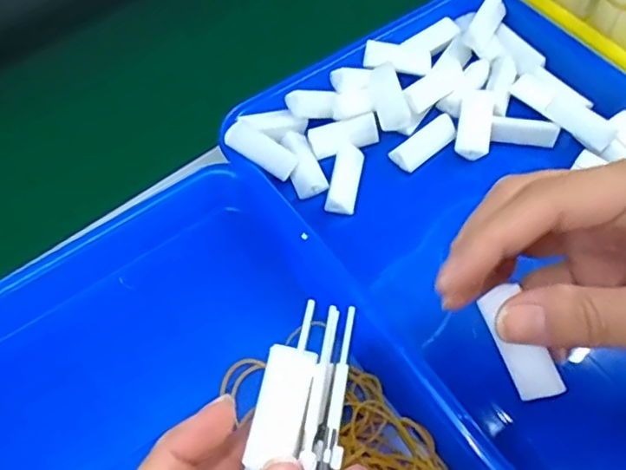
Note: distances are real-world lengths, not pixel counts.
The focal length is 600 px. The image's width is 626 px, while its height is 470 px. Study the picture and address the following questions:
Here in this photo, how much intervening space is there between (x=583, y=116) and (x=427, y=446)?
22.9cm

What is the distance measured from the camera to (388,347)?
0.316 metres

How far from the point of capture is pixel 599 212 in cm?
22.2

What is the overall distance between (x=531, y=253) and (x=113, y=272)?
0.246 meters

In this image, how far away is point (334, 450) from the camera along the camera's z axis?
0.231 meters

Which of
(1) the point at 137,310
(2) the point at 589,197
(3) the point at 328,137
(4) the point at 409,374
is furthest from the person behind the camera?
(3) the point at 328,137

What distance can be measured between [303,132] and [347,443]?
0.658 feet

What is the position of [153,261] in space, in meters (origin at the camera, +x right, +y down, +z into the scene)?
(-0.100, 0.017, 0.379)

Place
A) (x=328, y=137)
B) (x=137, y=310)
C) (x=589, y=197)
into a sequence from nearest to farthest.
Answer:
(x=589, y=197), (x=137, y=310), (x=328, y=137)

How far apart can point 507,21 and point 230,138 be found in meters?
0.226

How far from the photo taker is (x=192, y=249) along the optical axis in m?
0.381

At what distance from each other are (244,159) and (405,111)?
4.21 inches

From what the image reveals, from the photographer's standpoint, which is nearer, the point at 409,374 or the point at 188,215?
the point at 409,374

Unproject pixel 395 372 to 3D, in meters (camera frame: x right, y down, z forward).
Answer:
(0.044, 0.073, 0.319)

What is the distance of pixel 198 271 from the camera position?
0.377 meters

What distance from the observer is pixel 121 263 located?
1.243 ft

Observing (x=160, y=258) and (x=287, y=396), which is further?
(x=160, y=258)

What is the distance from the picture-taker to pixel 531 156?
1.327ft

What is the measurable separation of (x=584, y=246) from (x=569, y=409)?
0.112m

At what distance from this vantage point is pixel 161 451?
0.702ft

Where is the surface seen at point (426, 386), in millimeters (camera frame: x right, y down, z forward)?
(57, 76, 301)

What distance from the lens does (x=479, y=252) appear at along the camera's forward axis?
21.7 cm
